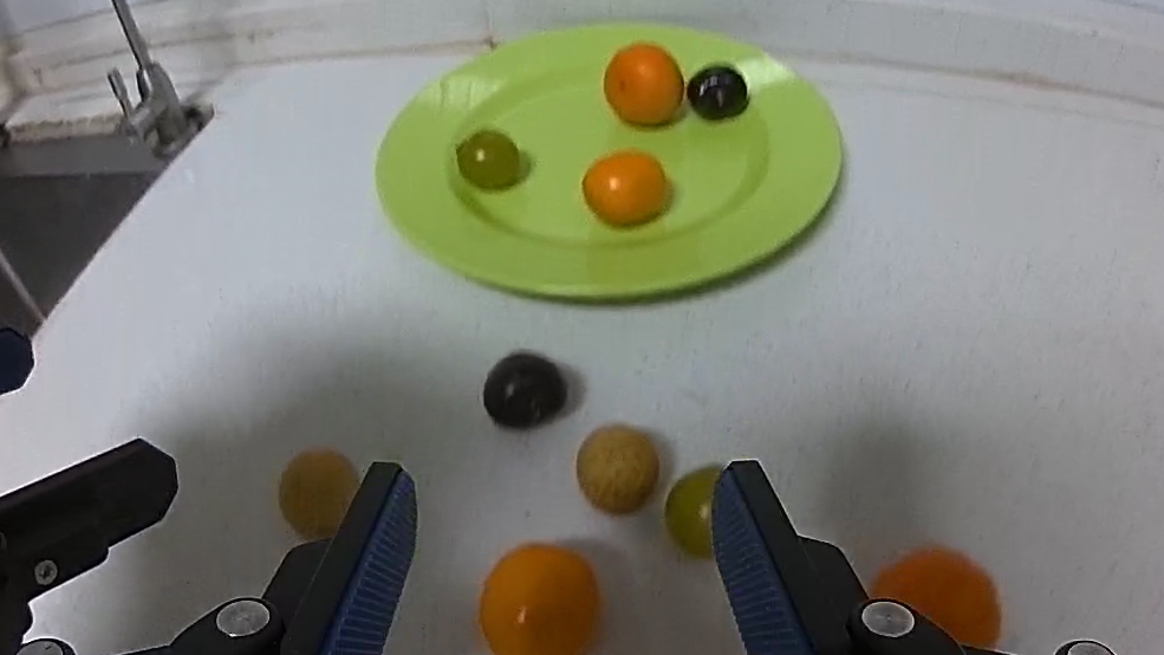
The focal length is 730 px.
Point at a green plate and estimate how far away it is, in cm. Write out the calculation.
Pixel: (753, 181)
Opposite edges: (377, 161), (840, 161)
Span in the image = 840 - 377 = 463 px
True span: about 21.3 cm
Depth = focal length * true span / span in the image = 730 * 21.3 / 463 = 33.6 cm
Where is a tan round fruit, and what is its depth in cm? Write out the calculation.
Pixel: (615, 464)
Opposite edges: (618, 425), (618, 513)
Span in the image = 513 - 425 = 88 px
True span: about 2.7 cm
Depth = focal length * true span / span in the image = 730 * 2.7 / 88 = 22.4 cm
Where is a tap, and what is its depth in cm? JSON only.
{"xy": [162, 122], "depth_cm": 43.1}
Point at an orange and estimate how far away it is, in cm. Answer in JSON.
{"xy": [543, 592], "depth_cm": 17.5}
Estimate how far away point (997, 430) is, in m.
0.218
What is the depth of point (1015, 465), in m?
0.208
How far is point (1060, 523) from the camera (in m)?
0.190
